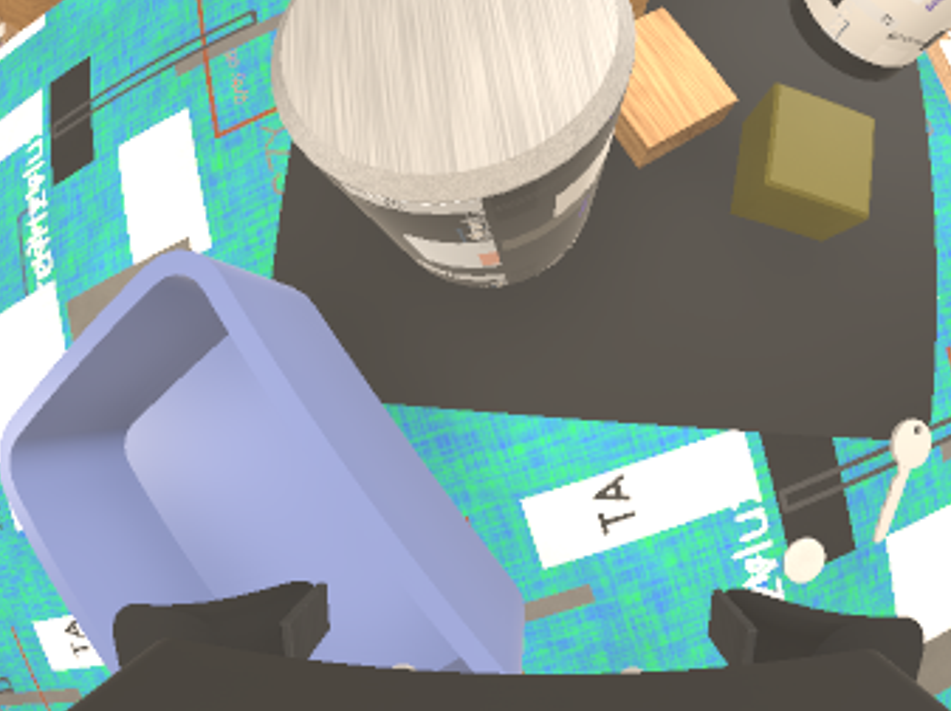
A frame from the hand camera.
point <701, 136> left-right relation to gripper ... right
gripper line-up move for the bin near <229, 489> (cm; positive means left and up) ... (11.1, 1.3)
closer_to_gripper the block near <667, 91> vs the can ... can
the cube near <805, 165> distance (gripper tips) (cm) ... 15.8
